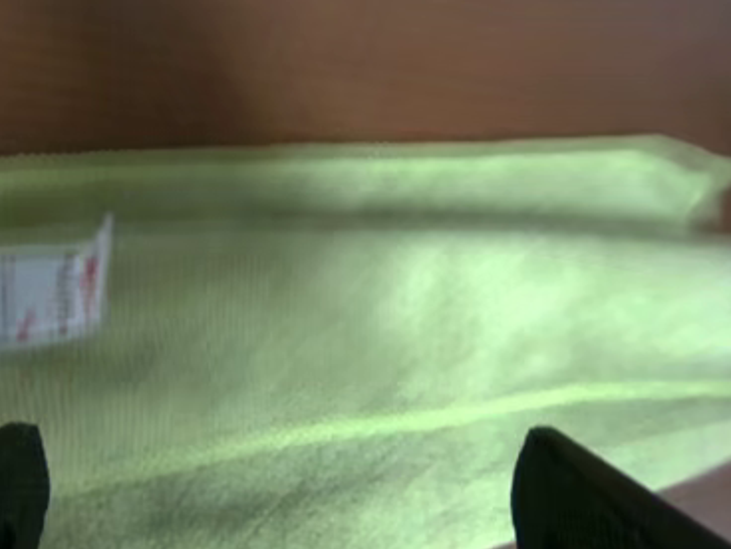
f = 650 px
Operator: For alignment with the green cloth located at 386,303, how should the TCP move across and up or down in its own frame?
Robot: The gripper should go 3.4cm to the right and 3.2cm down.
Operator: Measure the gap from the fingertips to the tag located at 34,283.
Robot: 9.0cm from the fingertips.
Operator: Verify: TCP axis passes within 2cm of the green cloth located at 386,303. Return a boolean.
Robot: false
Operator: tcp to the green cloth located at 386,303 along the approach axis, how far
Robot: 9.4cm or so.
